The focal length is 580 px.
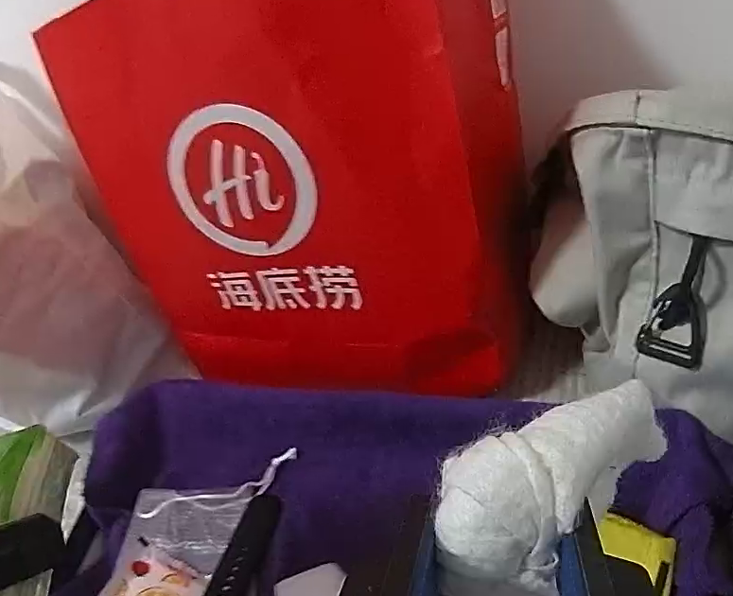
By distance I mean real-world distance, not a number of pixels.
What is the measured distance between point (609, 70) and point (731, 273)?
0.153 meters

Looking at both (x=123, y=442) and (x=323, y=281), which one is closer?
(x=323, y=281)

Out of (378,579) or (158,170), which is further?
(158,170)

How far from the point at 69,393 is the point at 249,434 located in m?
0.150

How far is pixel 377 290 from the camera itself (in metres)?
0.295

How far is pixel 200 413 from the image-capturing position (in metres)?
0.353

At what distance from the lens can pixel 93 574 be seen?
0.954 ft

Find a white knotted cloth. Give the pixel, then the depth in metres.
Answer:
(534,498), 0.101 metres

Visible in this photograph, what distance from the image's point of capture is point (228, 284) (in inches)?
13.02

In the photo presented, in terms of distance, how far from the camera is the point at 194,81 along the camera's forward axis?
0.836 feet

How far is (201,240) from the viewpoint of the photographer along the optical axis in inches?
12.49

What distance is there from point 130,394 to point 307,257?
0.196m

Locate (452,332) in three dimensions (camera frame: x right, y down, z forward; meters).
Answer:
(0.044, 0.018, 0.299)

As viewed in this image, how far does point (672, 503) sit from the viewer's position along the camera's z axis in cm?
21.3

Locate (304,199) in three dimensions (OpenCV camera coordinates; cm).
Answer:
(-3.1, -4.7, 27.5)

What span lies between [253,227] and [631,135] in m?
0.186

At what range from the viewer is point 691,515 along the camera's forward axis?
8.02 inches

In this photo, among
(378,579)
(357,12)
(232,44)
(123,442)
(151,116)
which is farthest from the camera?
(123,442)
